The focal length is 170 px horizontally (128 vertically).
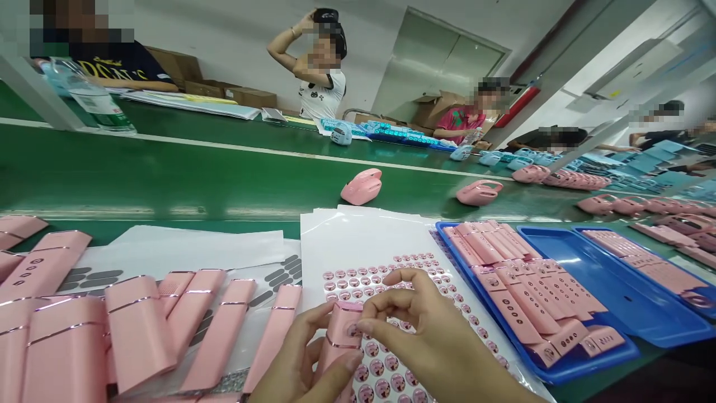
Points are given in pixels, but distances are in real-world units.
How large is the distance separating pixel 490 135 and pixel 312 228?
13.009 feet

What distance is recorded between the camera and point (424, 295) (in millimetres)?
139

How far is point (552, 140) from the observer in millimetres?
1535

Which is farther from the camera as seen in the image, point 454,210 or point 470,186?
point 454,210

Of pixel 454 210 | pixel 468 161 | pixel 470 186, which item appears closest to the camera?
pixel 470 186

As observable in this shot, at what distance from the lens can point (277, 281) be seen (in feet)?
0.887

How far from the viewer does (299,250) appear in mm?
318

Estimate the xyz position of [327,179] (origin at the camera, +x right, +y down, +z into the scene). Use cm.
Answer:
(-20.9, -28.6, 148.2)

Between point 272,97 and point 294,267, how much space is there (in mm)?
2884

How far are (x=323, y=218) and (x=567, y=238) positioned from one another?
2.695 feet

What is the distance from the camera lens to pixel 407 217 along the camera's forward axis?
1.536 ft

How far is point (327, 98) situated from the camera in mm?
1155

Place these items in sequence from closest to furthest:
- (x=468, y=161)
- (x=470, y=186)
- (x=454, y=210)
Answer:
(x=470, y=186), (x=454, y=210), (x=468, y=161)

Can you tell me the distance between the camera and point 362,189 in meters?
0.425

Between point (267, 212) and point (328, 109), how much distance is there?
4.067 ft

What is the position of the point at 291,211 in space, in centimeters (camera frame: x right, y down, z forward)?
(-14.4, 2.2, 41.4)

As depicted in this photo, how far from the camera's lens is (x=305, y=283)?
0.894 ft

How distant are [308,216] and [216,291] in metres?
0.217

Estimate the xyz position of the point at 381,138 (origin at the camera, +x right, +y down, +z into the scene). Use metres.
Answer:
(0.194, -0.573, 1.132)

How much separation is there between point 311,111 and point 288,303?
146.4 cm

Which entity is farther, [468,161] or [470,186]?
[468,161]

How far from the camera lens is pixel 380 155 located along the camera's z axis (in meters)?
1.150
